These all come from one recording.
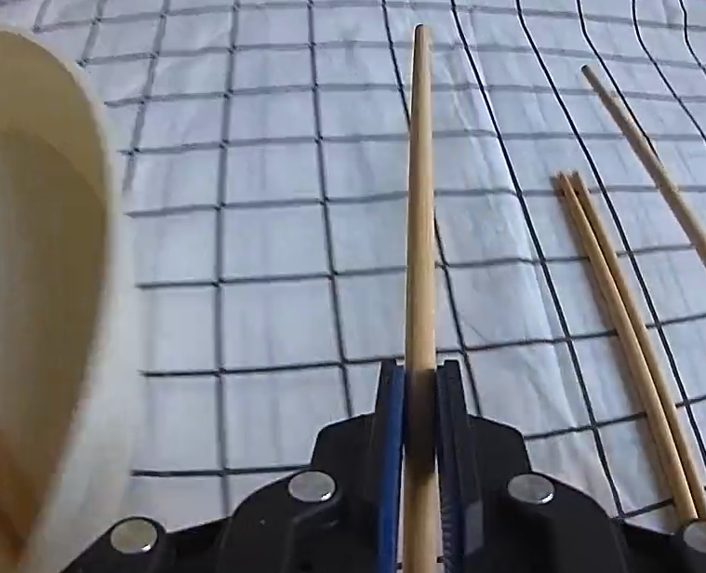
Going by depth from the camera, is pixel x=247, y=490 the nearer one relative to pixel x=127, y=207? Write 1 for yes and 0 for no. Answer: 1
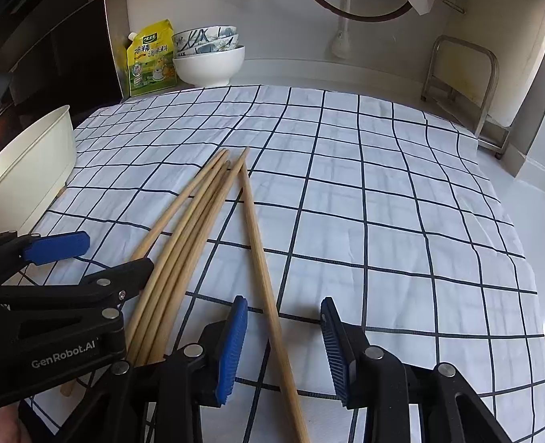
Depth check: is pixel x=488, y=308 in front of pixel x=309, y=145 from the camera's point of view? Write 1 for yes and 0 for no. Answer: 1
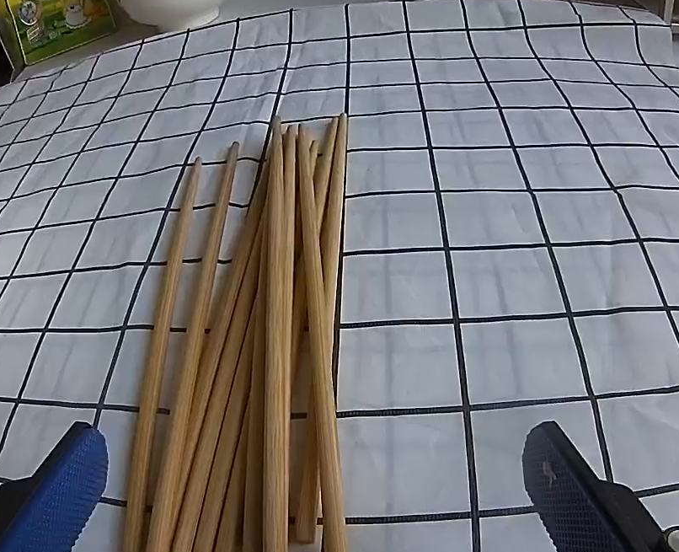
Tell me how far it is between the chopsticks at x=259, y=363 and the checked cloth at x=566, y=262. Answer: I'd say 13.7 centimetres.
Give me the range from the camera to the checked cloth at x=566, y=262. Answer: Maybe 21.2 centimetres.
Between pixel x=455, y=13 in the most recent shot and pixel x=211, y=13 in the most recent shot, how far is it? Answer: 24.9 centimetres or so.
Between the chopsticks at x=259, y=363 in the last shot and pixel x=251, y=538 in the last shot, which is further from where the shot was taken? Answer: The chopsticks at x=259, y=363 in the last shot is deeper.
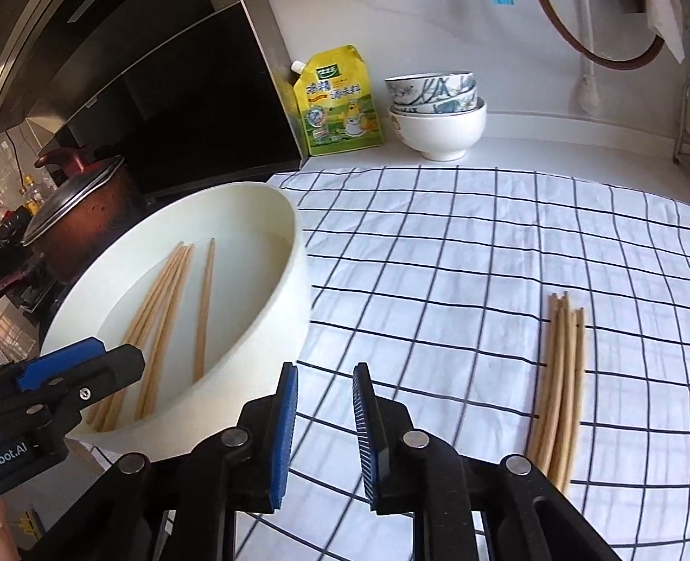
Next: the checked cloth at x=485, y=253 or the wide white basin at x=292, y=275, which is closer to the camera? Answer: Closer: the wide white basin
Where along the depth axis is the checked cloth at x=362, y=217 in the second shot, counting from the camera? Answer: 16.8 centimetres, roughly.
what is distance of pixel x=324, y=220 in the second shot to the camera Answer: Maybe 16.6 centimetres.
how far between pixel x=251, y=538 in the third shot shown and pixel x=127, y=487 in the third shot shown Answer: I'd say 5.4 centimetres.
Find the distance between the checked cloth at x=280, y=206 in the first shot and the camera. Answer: 25.1 centimetres, roughly.
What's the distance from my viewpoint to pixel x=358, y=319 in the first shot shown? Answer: Depth: 22.4 centimetres.
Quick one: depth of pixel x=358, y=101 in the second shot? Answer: It's 28.7 centimetres away.
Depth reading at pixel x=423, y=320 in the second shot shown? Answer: Around 11.3 centimetres.
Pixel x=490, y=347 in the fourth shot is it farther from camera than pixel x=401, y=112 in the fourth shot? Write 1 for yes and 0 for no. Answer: 0
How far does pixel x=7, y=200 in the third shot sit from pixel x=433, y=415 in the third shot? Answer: It's about 31.5 centimetres.
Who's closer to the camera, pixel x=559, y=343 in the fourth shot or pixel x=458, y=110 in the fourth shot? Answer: Going with pixel x=559, y=343 in the fourth shot.
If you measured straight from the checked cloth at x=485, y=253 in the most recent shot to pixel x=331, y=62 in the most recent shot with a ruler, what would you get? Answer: Approximately 39.3 centimetres.
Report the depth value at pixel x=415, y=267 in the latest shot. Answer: 29.0 centimetres or so.
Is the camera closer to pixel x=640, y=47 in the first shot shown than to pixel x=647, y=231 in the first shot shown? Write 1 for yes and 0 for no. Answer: 0
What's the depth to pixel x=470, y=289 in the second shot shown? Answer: Looks like 12.2 centimetres.
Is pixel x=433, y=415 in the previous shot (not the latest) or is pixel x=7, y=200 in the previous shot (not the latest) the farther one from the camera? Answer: The more distant is pixel x=7, y=200 in the previous shot (not the latest).
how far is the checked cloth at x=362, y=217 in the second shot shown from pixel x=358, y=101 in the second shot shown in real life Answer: Roughly 20.4 centimetres.
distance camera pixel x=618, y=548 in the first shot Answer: Depth: 6.3 centimetres.
